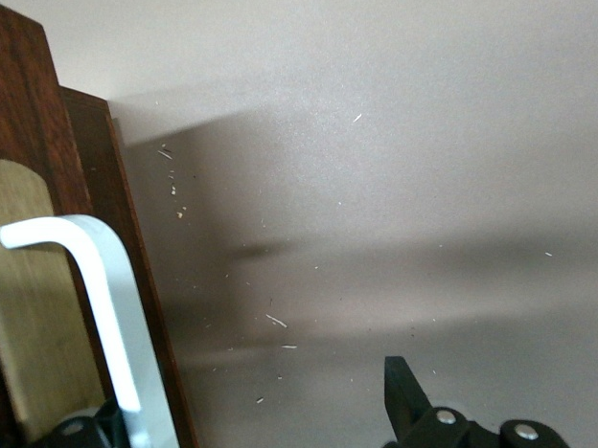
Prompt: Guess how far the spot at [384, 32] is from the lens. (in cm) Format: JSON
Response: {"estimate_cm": 23.0}

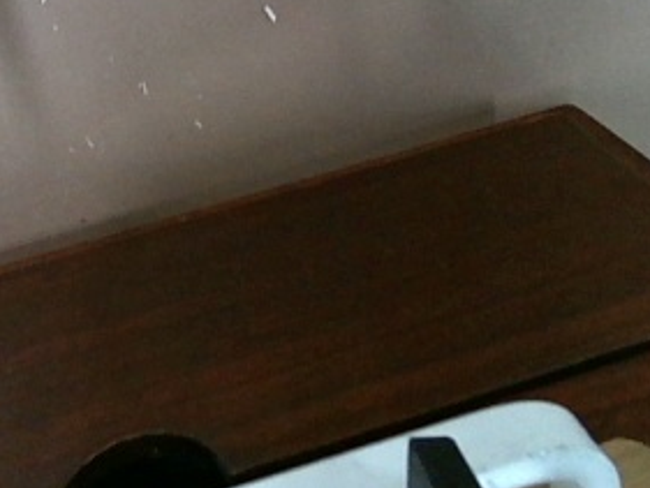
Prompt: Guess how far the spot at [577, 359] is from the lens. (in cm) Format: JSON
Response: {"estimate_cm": 22.5}

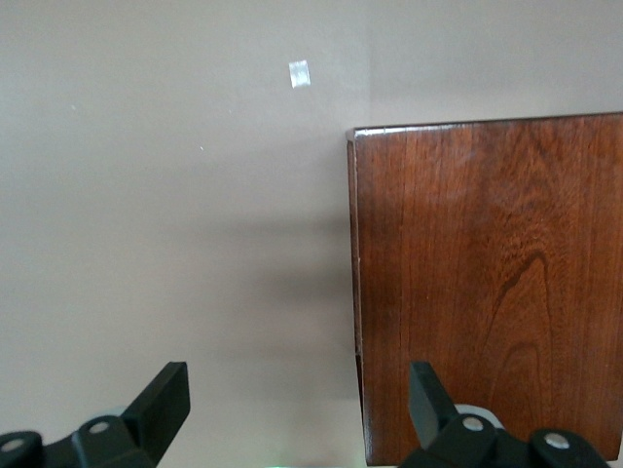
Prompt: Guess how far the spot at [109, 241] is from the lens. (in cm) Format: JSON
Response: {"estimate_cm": 56.1}

